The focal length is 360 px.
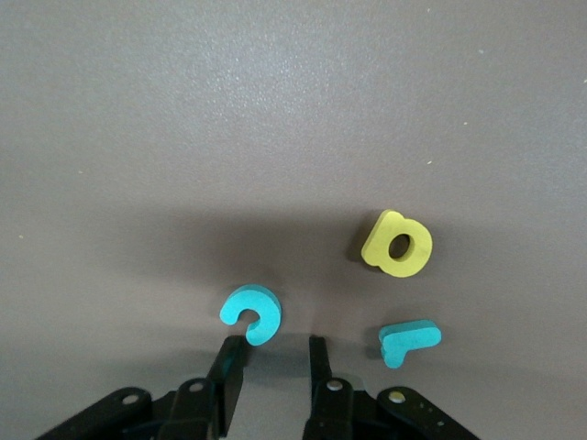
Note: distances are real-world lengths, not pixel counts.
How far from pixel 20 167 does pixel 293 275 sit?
0.119m

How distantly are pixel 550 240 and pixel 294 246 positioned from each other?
11.1 cm

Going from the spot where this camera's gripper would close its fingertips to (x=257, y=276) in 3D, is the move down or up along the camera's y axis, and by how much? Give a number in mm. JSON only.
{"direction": "up", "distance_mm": 40}

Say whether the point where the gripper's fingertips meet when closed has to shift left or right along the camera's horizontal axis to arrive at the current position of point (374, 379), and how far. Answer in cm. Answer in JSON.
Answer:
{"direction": "right", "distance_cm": 4.6}

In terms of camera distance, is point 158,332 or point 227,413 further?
point 158,332

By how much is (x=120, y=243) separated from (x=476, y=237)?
15.0cm

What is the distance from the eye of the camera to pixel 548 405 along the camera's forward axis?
0.548ft

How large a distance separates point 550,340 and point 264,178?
149 millimetres

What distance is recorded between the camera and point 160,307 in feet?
0.501

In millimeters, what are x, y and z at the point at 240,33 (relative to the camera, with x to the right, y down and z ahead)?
(-21, -73, 135)

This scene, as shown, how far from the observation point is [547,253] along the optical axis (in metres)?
0.153

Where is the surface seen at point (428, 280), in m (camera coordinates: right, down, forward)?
(0.058, 0.025, 0.154)

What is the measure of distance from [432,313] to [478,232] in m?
0.040

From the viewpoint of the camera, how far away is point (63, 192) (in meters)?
0.143

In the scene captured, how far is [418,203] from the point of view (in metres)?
0.148

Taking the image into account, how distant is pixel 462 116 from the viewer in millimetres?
142

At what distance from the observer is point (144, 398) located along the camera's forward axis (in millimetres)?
109

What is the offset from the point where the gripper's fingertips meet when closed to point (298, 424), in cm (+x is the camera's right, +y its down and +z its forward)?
(1.1, 3.1, 0.0)

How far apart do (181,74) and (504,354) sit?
0.185 meters

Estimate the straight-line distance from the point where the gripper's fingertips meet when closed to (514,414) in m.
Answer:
0.117

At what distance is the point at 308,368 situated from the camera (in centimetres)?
16.0

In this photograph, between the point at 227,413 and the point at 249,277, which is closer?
the point at 227,413

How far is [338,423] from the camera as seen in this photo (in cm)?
9.1

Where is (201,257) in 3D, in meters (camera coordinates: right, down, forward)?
(-0.040, 0.014, 0.150)
